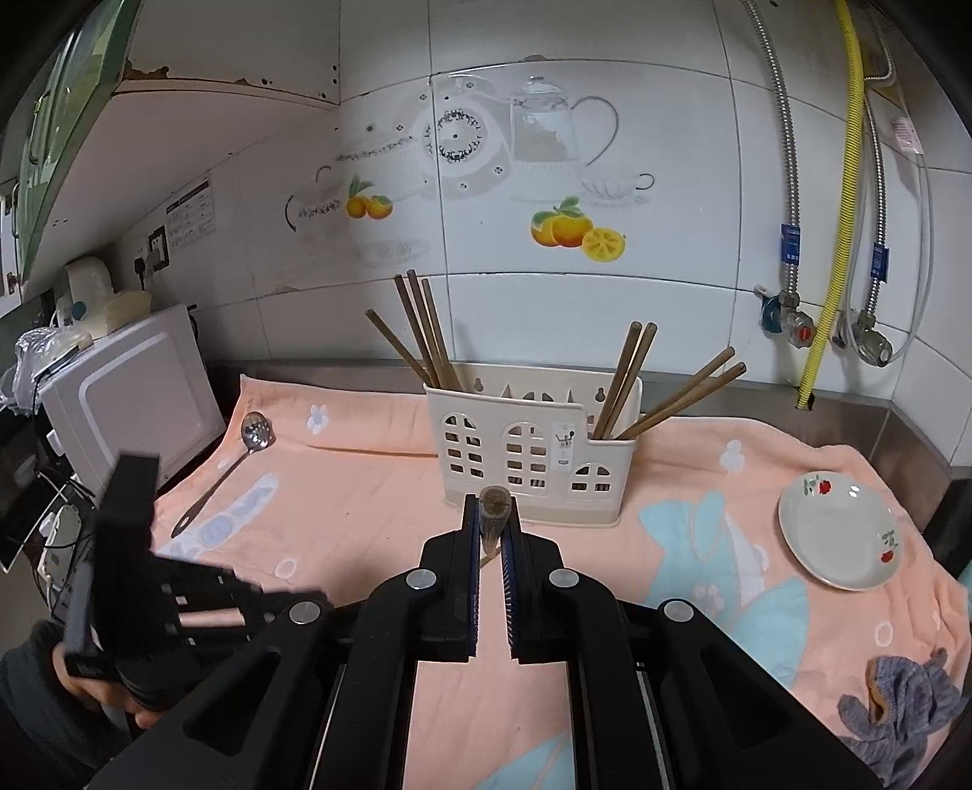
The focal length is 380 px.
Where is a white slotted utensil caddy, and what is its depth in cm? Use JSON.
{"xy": [517, 429], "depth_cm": 32.0}
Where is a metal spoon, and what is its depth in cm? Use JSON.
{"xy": [258, 431], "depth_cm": 51.4}
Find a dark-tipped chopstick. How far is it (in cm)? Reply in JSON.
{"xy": [372, 316], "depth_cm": 28.8}
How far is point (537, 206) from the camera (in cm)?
34.5
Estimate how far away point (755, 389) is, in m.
0.35
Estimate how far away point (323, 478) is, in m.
0.45
